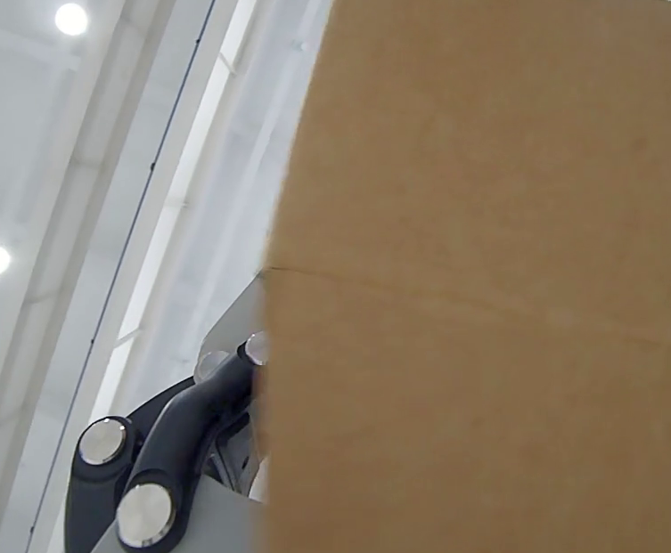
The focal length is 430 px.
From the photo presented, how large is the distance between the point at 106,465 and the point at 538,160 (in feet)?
0.284

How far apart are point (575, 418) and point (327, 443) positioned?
3.0cm

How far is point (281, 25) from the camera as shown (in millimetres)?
3186

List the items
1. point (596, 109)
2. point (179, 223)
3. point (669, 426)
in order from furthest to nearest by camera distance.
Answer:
point (179, 223) → point (596, 109) → point (669, 426)

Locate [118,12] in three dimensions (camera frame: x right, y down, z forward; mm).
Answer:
(-1553, -1824, 2703)

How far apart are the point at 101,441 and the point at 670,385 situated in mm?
90

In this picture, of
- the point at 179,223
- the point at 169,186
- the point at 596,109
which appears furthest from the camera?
the point at 179,223

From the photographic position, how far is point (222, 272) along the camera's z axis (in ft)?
12.435

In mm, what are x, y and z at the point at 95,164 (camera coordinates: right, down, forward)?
(-1948, -874, 3239)

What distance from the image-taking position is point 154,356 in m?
4.000

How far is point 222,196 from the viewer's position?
3585mm

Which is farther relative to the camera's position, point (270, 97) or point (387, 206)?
point (270, 97)

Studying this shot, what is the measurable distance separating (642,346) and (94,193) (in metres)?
3.969

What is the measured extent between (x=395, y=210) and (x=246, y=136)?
3.660 m

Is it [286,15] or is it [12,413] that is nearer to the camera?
[286,15]

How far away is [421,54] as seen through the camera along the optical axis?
0.238 feet

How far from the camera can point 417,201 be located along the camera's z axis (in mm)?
62

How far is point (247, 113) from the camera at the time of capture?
11.113ft

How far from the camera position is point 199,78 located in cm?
287.8

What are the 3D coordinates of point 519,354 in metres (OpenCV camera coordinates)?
(0.022, 0.010, 0.056)

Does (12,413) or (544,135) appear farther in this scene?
(12,413)

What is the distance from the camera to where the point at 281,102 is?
130.13 inches
